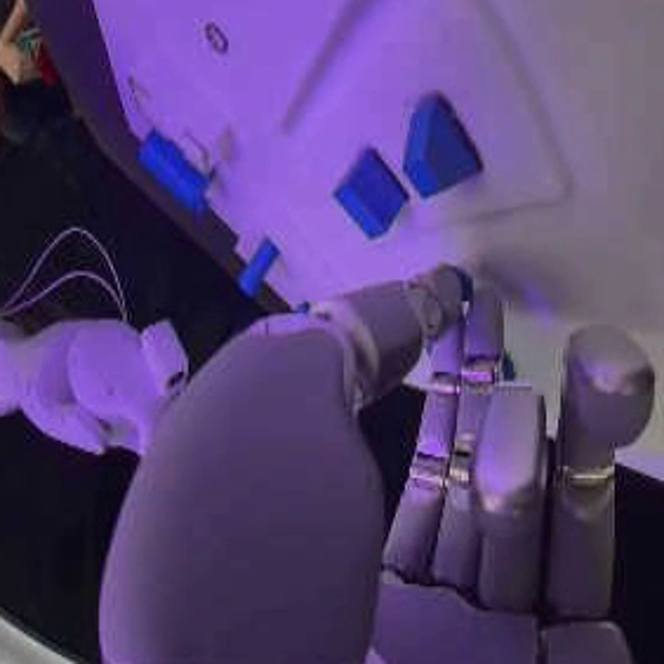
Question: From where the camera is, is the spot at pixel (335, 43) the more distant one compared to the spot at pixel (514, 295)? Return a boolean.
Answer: false

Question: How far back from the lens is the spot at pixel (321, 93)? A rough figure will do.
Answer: Approximately 11 centimetres.

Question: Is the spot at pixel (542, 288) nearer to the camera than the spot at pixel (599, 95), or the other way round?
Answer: Going with the spot at pixel (599, 95).

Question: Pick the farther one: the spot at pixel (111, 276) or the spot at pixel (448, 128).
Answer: The spot at pixel (111, 276), I'd say.

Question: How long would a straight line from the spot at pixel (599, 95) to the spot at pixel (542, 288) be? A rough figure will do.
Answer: Approximately 7 centimetres.

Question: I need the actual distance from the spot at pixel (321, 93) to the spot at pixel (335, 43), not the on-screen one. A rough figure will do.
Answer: About 2 centimetres apart.

